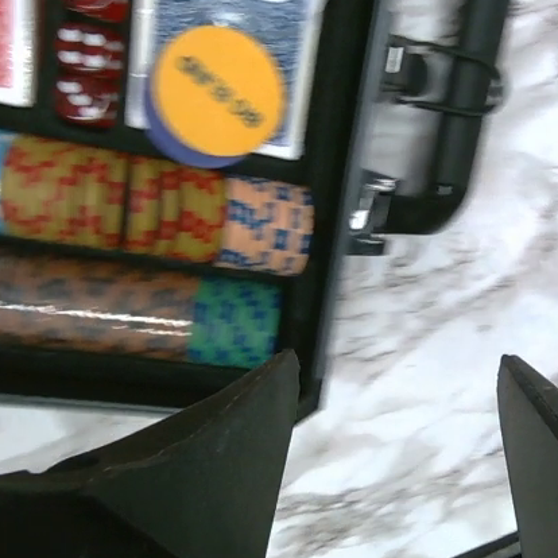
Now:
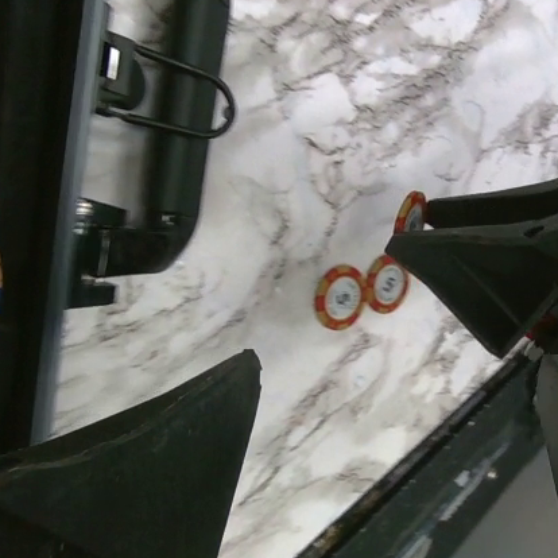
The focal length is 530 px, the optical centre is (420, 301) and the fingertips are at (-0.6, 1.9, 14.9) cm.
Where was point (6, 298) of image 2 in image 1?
[314, 242]
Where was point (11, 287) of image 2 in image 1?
[317, 235]
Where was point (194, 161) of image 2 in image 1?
[470, 138]
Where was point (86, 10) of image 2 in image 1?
[373, 19]
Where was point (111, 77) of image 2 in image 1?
[391, 71]
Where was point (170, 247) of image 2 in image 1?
[442, 214]
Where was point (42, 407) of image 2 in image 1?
[335, 332]
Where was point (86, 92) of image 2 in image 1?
[368, 85]
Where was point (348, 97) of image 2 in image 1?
out of view
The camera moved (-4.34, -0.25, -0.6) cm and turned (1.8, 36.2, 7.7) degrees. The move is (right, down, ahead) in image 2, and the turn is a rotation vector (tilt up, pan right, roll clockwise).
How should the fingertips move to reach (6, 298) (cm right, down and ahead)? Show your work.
Same point in image 1: (314, 242)
Lens distortion: small
With the camera's turn undone = (314, 242) rotated by (-1.8, -36.2, -7.7) degrees = (-167, 288)
Shift in x = -167 - 6 = -173 px
Pixels from centre = -167 - 420 = -587 px
Depth = (focal length * move right - pixels from centre * move ahead) / shift = (530 * (-4.34) - (-587) * (-0.6)) / (-173) = (-2300.2 - 352.2) / (-173) = -2652.4 / (-173) = 15.3 cm
Right of the camera = (x - centre x) * depth / focal length = (6 - 420) * 15.3 / 530 = -12.0 cm
Down from the camera = (y - centre y) * depth / focal length = (298 - 301) * 15.3 / 530 = -0.1 cm
From the fingertips = (right, down, depth) - fingertips = (-12.0, -0.1, 15.3) - (-0.6, 1.9, 14.9) = (-11.4, -2.0, 0.4) cm
Would the fingertips close on that exact spot? no
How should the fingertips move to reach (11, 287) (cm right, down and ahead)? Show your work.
Same point in image 1: (317, 235)
Lens distortion: small
With the camera's turn undone = (317, 235) rotated by (-1.8, -36.2, -7.7) degrees = (-162, 277)
Shift in x = -162 - 11 = -173 px
Pixels from centre = -162 - 420 = -582 px
Depth = (focal length * move right - pixels from centre * move ahead) / shift = (530 * (-4.34) - (-582) * (-0.6)) / (-173) = (-2300.2 - 349.2) / (-173) = -2649.4 / (-173) = 15.3 cm
Right of the camera ~ -12.0 cm
Down from the camera ~ -0.4 cm
From the fingertips = (right, down, depth) - fingertips = (-12.0, -0.4, 15.3) - (-0.6, 1.9, 14.9) = (-11.4, -2.3, 0.4) cm
Would the fingertips close on that exact spot? no
